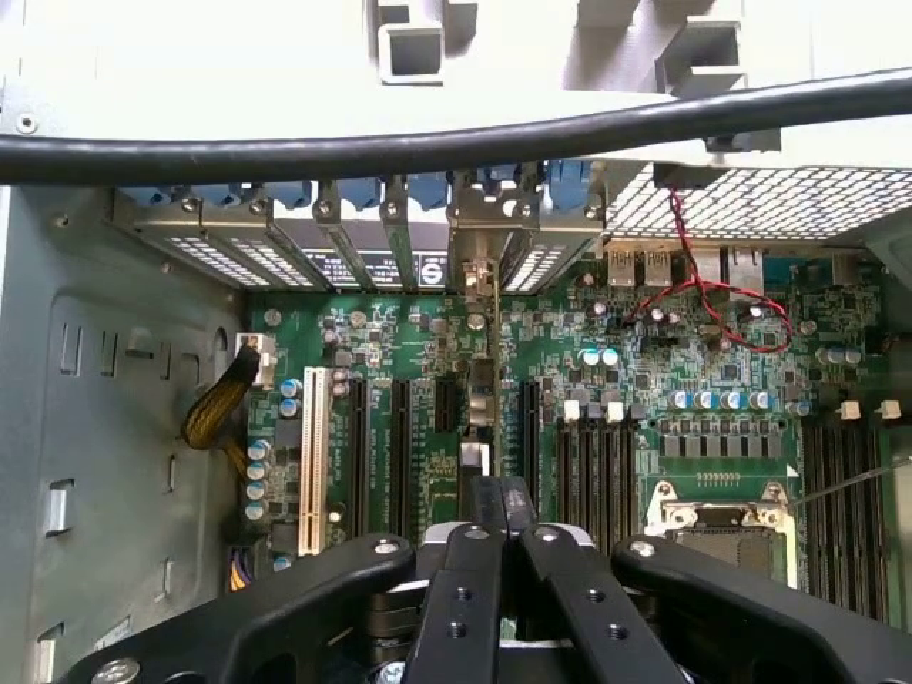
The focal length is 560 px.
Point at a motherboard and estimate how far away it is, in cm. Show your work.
Position in the image: (641, 423)
Endpoints: (248, 420), (879, 442)
Span in pixels = √((879 − 248)² + (442 − 420)²) = 631 px
Actual span ≈ 31.2 cm
Distance from the camera = focal length × actual span / span in pixels = 560 × 31.2 / 631 = 27.7 cm
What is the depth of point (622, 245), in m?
0.26
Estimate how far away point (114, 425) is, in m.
0.17
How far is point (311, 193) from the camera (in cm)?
16.5
